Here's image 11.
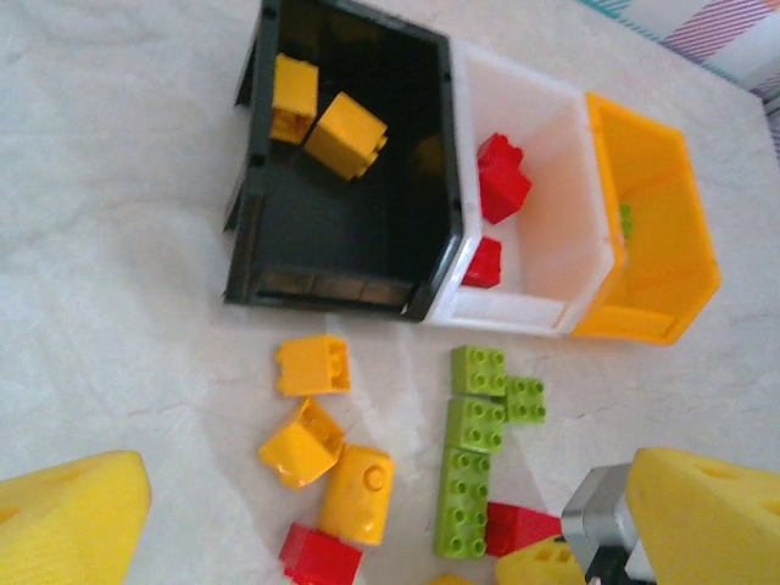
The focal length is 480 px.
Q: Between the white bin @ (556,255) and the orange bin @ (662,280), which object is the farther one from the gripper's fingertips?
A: orange bin
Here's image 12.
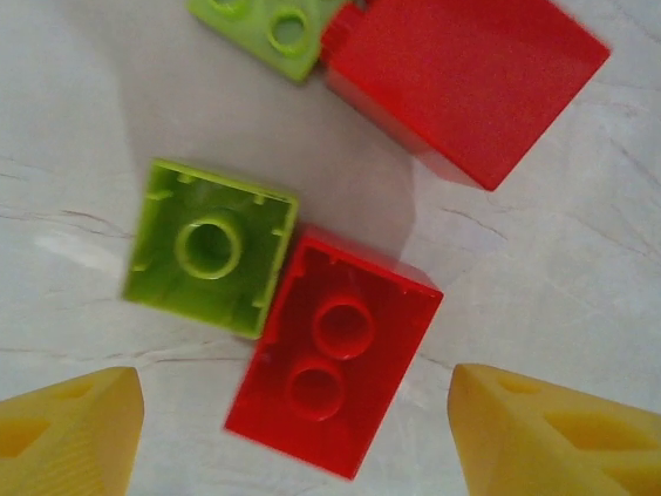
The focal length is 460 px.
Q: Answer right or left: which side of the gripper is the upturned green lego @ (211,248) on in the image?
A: left
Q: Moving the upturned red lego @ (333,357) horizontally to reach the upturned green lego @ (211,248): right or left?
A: left
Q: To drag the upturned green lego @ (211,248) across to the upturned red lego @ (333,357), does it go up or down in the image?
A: down
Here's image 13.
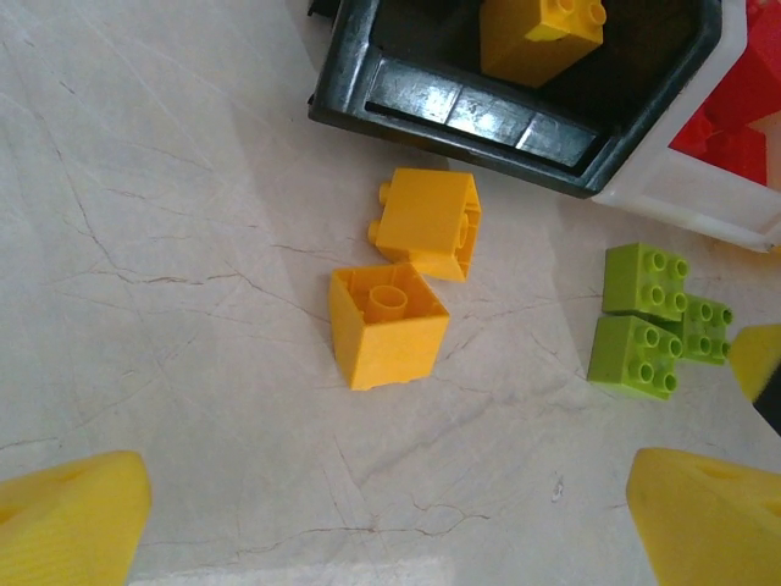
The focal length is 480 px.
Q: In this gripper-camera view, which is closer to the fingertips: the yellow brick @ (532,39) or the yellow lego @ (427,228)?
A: yellow lego
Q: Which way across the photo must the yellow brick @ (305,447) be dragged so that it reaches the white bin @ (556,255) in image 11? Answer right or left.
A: right
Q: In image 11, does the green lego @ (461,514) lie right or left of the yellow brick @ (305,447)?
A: right
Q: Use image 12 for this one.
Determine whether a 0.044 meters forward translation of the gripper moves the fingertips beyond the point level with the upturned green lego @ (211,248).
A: yes
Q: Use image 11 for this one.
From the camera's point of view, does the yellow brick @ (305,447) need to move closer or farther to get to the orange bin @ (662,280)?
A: farther
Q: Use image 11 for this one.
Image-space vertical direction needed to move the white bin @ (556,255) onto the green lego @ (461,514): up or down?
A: down
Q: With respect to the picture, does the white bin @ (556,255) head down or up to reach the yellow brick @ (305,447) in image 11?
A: down
